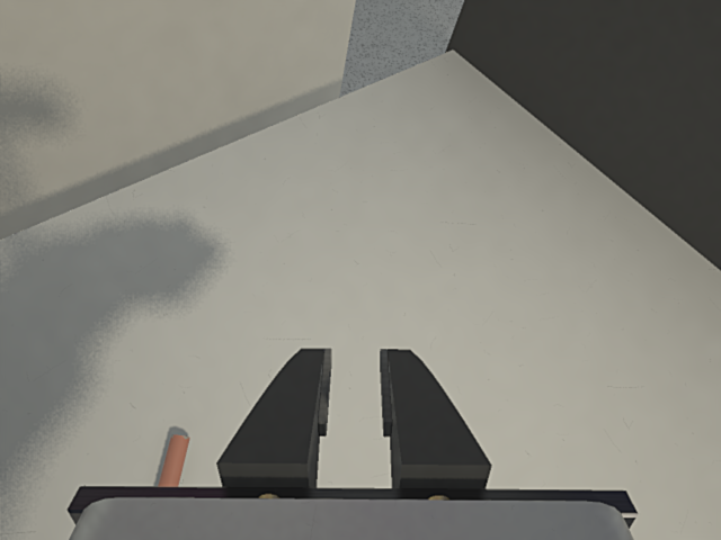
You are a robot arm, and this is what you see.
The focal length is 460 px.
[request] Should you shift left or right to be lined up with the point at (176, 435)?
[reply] left
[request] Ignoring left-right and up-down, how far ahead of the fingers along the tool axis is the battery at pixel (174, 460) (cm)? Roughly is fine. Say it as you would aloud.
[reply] eleven centimetres
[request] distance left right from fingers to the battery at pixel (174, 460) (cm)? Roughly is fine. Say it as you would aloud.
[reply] fourteen centimetres to the left
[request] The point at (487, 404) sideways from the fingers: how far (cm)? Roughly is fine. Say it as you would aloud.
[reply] twelve centimetres to the right
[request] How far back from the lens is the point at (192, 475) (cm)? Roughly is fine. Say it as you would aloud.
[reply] thirty-five centimetres
